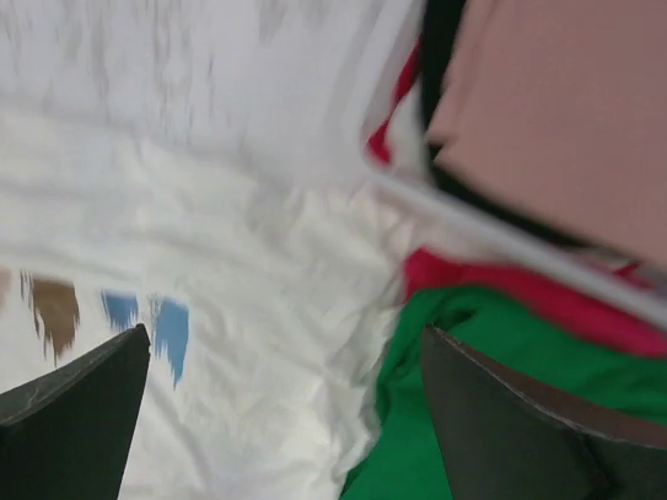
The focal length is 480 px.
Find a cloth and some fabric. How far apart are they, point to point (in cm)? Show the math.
Cloth: pixel (398, 488), depth ≈ 35.5 cm
Fabric: pixel (576, 312), depth ≈ 37.4 cm
Difference across the image ≈ 19.4 cm
Depth difference = 37.4 − 35.5 = 1.9 cm
Distance = √(difference across the image² + depth difference²) = √(19.4² + 1.9²) = 19.5 cm
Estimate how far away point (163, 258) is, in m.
0.39
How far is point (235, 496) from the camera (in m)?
0.38
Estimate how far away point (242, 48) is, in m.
0.42
